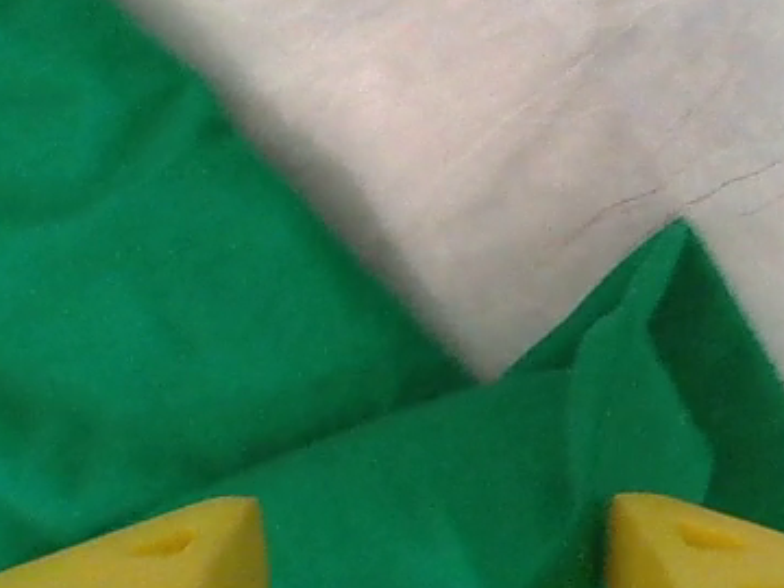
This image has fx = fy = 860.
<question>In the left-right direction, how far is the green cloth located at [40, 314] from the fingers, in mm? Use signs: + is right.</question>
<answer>-73</answer>
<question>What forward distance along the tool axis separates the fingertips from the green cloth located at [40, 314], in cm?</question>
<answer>6.7</answer>
